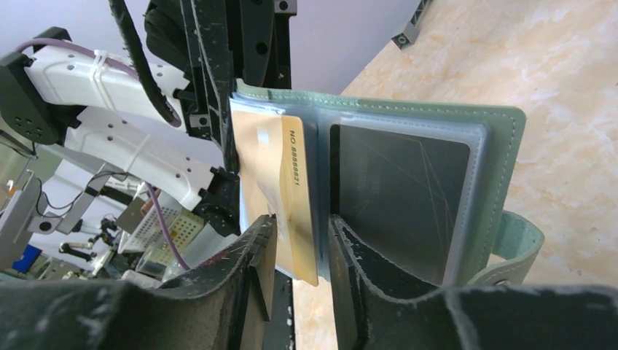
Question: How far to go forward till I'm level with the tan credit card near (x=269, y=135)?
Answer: The axial distance from the jaws to the tan credit card near (x=269, y=135) is 2.6 cm.

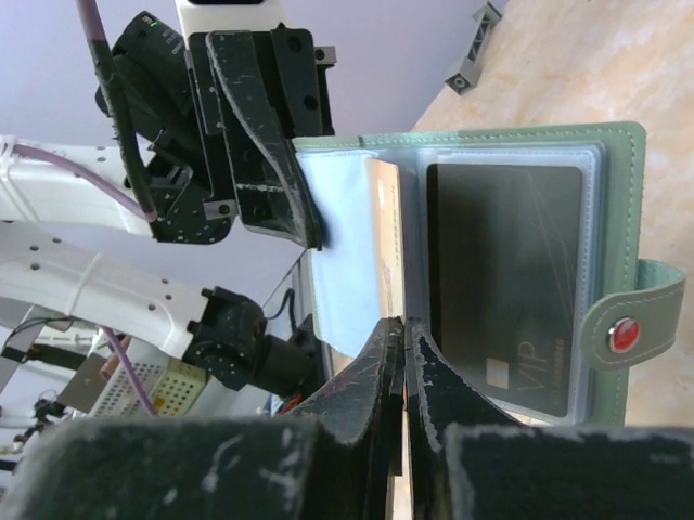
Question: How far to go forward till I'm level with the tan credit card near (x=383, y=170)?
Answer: The axial distance from the jaws to the tan credit card near (x=383, y=170) is 4.6 cm.

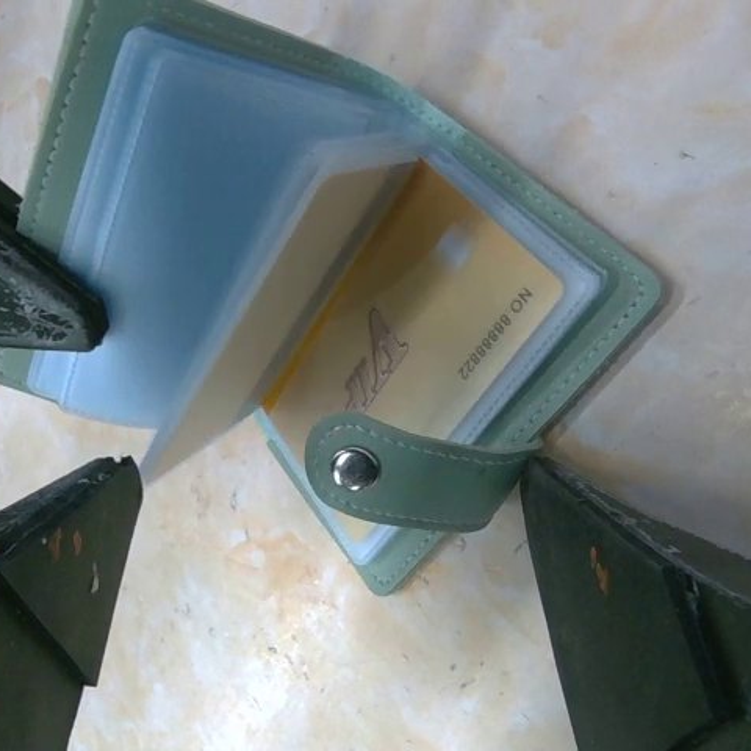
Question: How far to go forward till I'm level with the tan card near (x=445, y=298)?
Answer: The axial distance from the jaws to the tan card near (x=445, y=298) is 3.8 cm.

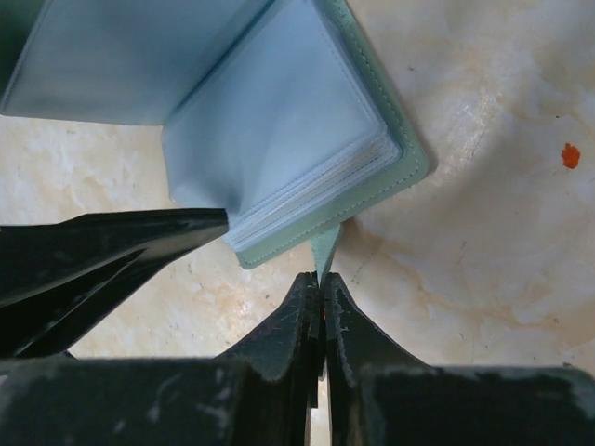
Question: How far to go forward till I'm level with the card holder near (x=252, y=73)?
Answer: The axial distance from the jaws to the card holder near (x=252, y=73) is 5.9 cm.

